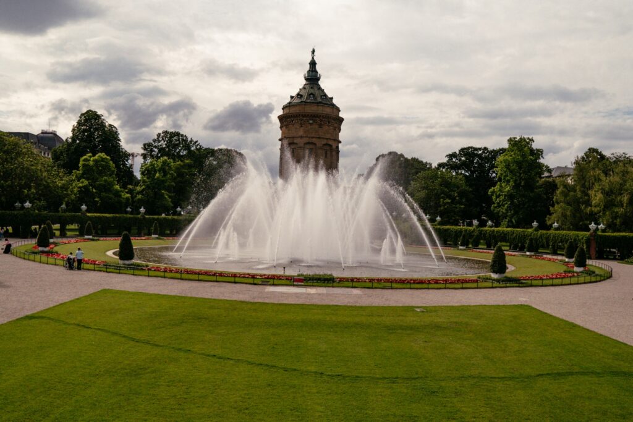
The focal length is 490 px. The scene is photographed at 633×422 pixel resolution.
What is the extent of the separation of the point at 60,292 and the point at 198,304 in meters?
7.99

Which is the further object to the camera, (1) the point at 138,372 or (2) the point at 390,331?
(2) the point at 390,331

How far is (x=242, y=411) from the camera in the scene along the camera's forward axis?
12406mm

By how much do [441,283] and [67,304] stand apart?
72.6 ft

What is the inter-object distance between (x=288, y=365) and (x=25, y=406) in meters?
7.28

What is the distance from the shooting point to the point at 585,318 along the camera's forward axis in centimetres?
2355

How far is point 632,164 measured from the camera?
66.1 metres

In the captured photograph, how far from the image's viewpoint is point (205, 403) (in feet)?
42.1

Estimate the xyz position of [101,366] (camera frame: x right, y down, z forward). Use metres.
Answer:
(-6.66, 4.83, 15.11)

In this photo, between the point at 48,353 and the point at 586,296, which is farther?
the point at 586,296

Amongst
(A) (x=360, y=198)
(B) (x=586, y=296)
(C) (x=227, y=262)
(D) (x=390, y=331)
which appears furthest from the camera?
(A) (x=360, y=198)

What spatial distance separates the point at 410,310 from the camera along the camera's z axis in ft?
78.4

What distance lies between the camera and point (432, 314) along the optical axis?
75.8 feet

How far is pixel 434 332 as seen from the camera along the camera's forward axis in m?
19.9

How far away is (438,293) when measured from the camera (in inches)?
1160

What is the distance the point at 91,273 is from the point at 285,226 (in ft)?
63.3

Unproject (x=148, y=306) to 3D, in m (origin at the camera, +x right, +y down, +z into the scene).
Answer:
(-7.90, 4.48, 22.94)

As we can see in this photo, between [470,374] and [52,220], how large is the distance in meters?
67.2

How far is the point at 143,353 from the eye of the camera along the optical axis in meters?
16.5

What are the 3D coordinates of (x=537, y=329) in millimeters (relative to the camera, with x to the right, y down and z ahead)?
(9556, 5132, 21078)

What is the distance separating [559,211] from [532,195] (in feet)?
35.7

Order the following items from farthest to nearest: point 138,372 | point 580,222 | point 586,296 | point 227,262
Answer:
point 580,222, point 227,262, point 586,296, point 138,372

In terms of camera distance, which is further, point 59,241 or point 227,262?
point 59,241
